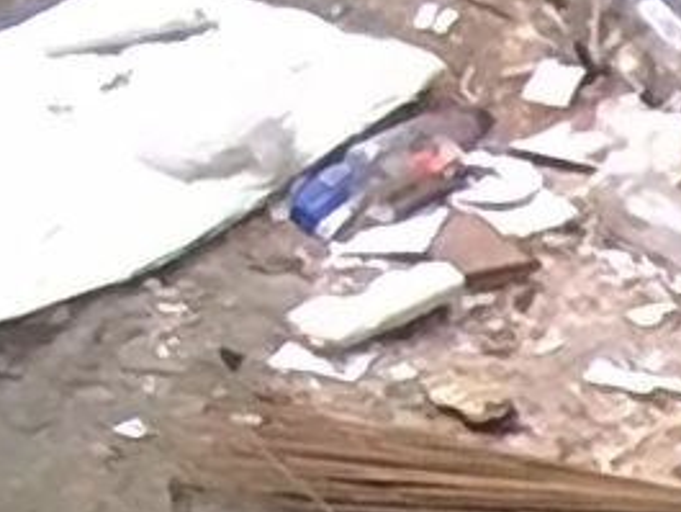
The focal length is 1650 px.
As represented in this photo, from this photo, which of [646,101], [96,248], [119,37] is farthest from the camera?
[119,37]

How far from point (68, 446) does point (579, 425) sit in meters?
0.408

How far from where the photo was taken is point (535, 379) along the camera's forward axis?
1385mm

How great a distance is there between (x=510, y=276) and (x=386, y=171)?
20.7 cm

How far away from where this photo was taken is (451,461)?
1.253m

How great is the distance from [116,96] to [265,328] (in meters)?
0.461

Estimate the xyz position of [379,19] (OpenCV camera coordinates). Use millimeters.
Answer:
(44, -274, 1935)

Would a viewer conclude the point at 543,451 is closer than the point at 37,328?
Yes

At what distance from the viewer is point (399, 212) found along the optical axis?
162.4 cm

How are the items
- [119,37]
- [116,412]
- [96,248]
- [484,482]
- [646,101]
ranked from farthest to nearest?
[119,37]
[646,101]
[96,248]
[116,412]
[484,482]

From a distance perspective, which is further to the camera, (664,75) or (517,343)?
(664,75)

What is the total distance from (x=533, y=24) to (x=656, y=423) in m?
0.715

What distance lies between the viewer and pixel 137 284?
59.14 inches

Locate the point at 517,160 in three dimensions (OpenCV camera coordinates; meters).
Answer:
(0.180, -0.097, 1.704)

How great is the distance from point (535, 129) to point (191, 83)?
0.370 meters

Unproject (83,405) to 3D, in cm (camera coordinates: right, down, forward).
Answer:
(-21.3, 12.4, 135.9)

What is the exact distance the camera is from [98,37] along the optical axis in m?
1.969

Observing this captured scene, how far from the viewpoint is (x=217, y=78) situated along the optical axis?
1778mm

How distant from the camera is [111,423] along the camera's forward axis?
1338 millimetres

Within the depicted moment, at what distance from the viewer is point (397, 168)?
1.662 metres

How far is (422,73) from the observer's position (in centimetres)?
179.5

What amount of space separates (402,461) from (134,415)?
0.779 ft

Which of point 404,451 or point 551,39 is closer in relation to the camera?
point 404,451
